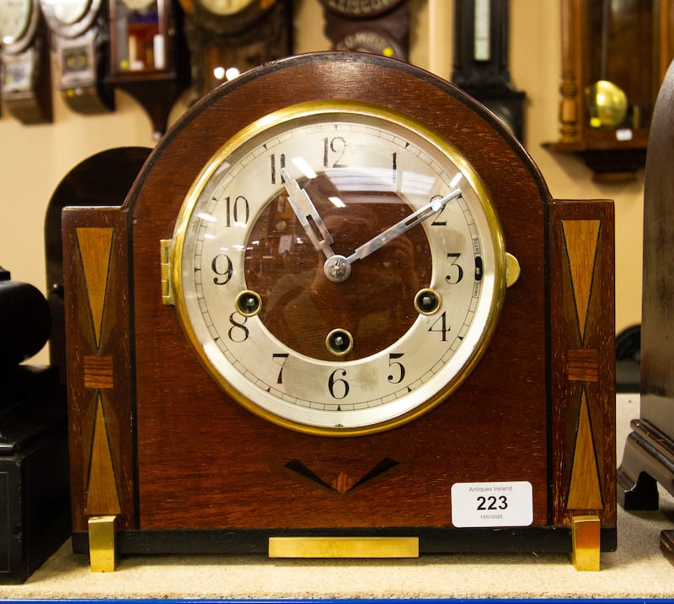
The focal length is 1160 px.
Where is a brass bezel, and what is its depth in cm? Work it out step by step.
Location: (373, 115)
Endpoints: (221, 148), (472, 370)
Apparent size = √((472 − 221)² + (370 − 148)²) = 335 px
Actual size ≈ 17.8 cm
Depth = focal length × actual size ÷ apparent size = 1160 × 17.8 ÷ 335 = 61.6 cm
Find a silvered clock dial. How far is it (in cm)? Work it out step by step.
Location: (339, 266)
Endpoints: (202, 173), (475, 360)
Apparent size = √((475 − 202)² + (360 − 173)²) = 331 px
Actual size ≈ 17.6 cm
Depth = focal length × actual size ÷ apparent size = 1160 × 17.6 ÷ 331 = 61.7 cm
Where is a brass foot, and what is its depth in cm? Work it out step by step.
Location: (585, 542)
Endpoints: (585, 516), (585, 569)
Apparent size = 569 − 516 = 53 px
Actual size ≈ 2.8 cm
Depth = focal length × actual size ÷ apparent size = 1160 × 2.8 ÷ 53 = 61.3 cm
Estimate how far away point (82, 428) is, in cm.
61.8
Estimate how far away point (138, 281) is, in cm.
61.9
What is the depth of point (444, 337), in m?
0.616
